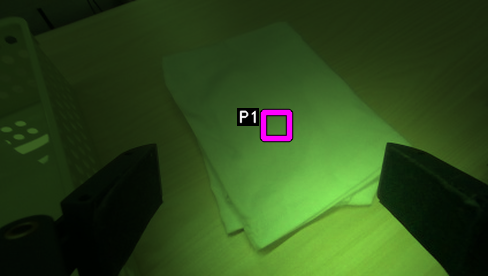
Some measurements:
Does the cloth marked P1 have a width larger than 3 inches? yep
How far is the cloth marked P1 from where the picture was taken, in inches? about 9.5 inches
